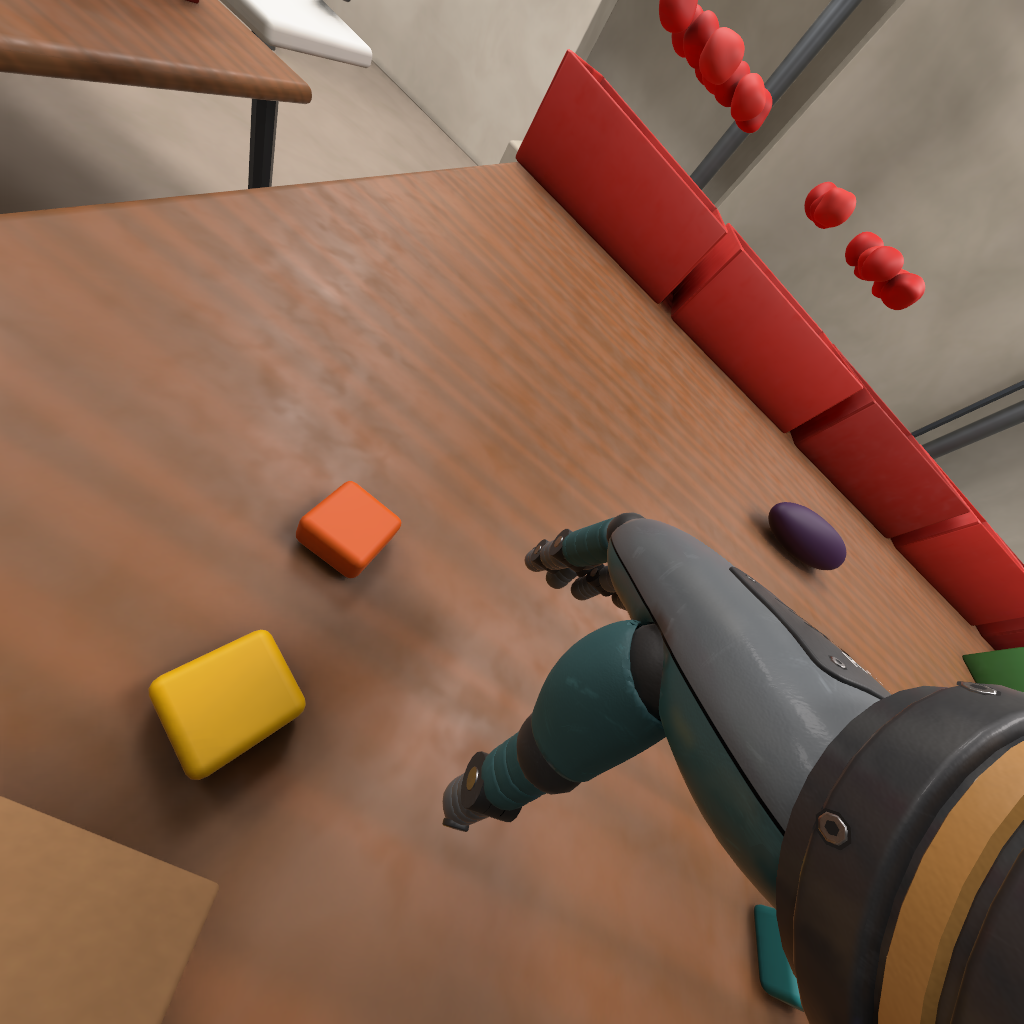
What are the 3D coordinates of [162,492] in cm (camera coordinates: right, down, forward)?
(-21.0, -1.2, 22.5)

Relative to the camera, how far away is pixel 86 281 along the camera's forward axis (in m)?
0.256

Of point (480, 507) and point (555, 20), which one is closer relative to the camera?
point (480, 507)

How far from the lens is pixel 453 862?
0.219 metres

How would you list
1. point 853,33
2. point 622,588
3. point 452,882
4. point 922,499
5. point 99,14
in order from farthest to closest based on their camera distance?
point 853,33 → point 922,499 → point 99,14 → point 452,882 → point 622,588

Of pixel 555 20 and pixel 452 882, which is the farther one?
pixel 555 20

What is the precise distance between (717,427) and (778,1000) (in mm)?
868

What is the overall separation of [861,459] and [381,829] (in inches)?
62.83

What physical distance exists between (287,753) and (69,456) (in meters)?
0.204

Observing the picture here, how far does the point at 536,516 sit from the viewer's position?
0.395 meters

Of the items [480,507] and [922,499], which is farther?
[922,499]

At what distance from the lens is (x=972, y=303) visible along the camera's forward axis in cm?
293.8

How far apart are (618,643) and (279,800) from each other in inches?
8.25

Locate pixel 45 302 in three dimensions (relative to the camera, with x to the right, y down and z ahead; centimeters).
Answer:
(-29.5, -13.3, 23.7)

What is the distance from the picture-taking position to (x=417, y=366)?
0.402m

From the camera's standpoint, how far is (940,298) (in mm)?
2976

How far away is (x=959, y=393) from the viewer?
3.334 metres

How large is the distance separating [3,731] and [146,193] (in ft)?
6.369

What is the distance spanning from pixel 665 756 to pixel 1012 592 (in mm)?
1930

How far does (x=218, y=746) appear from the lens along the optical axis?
0.548 feet

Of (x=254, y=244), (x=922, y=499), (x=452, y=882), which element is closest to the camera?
(x=452, y=882)

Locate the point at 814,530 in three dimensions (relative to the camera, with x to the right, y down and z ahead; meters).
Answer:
(0.556, 0.034, 0.688)

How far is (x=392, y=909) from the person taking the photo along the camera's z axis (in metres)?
0.195
